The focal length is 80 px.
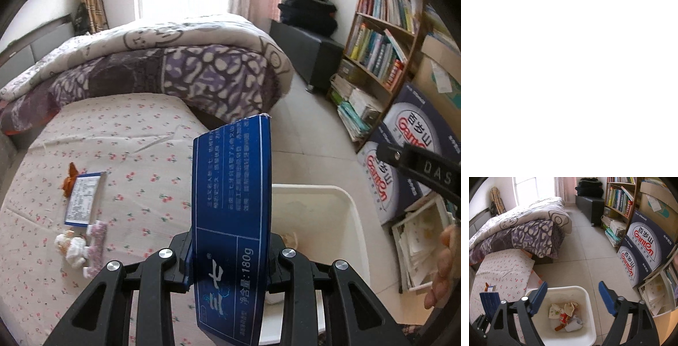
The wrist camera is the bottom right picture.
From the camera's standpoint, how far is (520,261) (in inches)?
13.59

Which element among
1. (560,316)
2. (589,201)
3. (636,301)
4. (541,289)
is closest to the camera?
(541,289)

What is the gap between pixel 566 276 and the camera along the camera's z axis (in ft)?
1.899

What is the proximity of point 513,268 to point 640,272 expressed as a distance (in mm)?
739

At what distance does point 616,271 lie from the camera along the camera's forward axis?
590mm

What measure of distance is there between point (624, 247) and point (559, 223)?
0.534 m

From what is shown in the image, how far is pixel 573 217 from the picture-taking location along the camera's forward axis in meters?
1.277

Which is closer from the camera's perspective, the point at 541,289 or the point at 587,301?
the point at 541,289

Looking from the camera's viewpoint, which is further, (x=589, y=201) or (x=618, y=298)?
(x=589, y=201)

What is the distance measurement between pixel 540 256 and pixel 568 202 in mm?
2139

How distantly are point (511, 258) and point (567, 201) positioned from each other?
219.8cm

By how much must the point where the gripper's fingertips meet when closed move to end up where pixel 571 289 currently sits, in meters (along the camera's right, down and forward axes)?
(-0.008, 0.054, 0.130)

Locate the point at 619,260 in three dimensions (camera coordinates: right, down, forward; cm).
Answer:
(42.2, -1.9, 66.5)

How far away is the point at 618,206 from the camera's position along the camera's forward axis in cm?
56.8

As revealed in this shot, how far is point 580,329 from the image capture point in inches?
12.34

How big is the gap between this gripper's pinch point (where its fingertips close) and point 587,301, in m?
0.137

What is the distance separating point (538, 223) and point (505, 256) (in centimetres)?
27.9

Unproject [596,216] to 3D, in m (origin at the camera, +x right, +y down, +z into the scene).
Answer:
(0.301, -0.591, 0.881)

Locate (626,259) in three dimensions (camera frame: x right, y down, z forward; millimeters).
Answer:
(432, -21, 563)

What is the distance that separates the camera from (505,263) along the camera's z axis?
1.046ft

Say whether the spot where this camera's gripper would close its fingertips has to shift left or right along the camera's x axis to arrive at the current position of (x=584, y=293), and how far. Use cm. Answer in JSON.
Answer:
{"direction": "right", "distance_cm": 3.4}

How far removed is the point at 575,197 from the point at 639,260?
224.5 cm

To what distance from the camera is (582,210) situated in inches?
49.17

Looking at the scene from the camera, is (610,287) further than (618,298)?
Yes

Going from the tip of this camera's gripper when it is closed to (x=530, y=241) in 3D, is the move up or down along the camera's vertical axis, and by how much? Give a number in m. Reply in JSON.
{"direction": "up", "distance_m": 0.150}

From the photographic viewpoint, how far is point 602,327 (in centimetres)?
35.1

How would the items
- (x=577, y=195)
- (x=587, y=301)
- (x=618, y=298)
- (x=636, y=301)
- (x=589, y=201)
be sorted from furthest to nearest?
(x=577, y=195), (x=589, y=201), (x=636, y=301), (x=587, y=301), (x=618, y=298)
